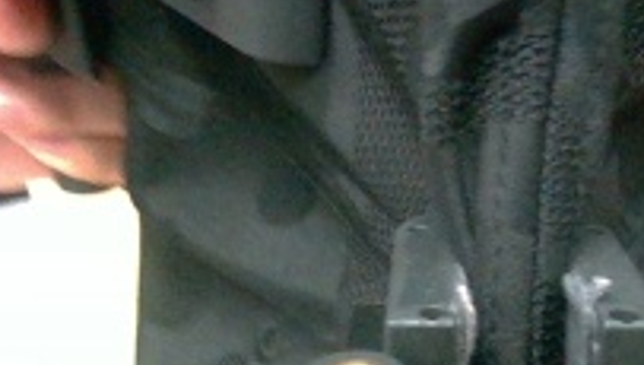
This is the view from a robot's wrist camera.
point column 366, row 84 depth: 11.7cm
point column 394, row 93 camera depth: 11.5cm
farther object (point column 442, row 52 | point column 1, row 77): point column 1, row 77
